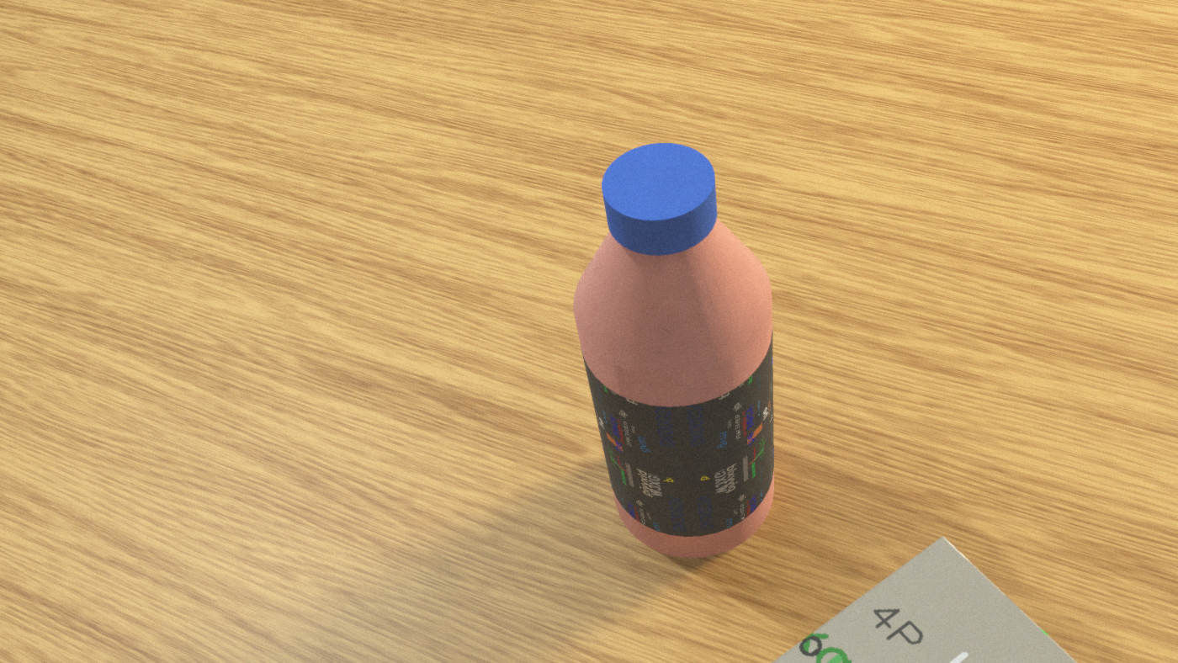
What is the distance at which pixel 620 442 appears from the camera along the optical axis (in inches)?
13.66

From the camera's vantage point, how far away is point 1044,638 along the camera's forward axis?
0.27 metres

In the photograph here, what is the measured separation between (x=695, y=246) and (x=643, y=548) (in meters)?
0.14

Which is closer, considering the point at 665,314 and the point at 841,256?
the point at 665,314

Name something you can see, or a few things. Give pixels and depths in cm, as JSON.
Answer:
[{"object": "bottle", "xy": [679, 357], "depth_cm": 30.5}]

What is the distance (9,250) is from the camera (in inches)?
21.45

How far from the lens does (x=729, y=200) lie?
50.0cm

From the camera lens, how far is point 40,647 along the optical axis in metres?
0.40

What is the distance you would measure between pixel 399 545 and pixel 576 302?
13.6cm

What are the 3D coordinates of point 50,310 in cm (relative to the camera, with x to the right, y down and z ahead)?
(-25.1, -1.0, 51.3)

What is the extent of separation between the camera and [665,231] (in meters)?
0.28

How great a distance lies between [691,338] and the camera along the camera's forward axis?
0.30 meters

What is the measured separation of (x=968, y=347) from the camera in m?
0.43

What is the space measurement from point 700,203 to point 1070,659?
0.470 feet

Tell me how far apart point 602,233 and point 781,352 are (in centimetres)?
10.5

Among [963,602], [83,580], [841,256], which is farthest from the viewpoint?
[841,256]

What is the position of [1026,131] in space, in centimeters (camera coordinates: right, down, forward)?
(19.9, -9.1, 50.3)

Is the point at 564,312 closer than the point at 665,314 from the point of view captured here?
No
